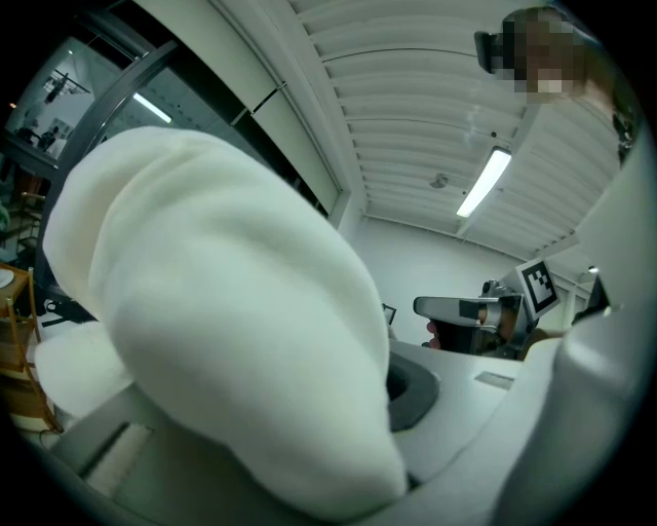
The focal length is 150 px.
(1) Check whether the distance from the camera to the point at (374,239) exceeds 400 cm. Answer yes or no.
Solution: No
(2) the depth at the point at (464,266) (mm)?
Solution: Roughly 2413 mm.
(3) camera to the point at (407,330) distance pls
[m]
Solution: 2.549 m.
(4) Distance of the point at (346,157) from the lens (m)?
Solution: I'd say 1.906 m.
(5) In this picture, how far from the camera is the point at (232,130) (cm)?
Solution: The camera is 109.6 cm from the point at (232,130).
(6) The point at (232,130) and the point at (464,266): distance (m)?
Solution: Just about 4.045 m.
